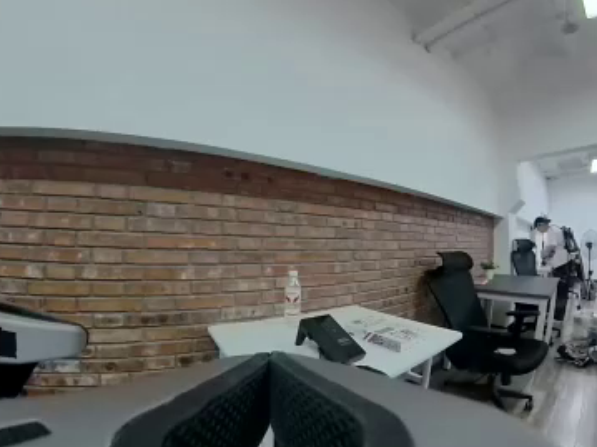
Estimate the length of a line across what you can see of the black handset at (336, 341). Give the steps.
Actual size: about 21.2 cm
Endpoints: (299, 323), (364, 354)
Size in the image = sqrt((364 - 299)^2 + (354 - 323)^2) = 72 px
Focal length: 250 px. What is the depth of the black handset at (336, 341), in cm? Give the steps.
Depth = focal length * actual size / size in the image = 250 * 21.2 / 72 = 73.6 cm
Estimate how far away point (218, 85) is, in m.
0.89
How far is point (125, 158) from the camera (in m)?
0.86
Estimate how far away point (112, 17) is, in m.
0.70
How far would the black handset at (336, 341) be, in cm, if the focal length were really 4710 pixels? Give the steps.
Depth = focal length * actual size / size in the image = 4710 * 21.2 / 72 = 1386.8 cm
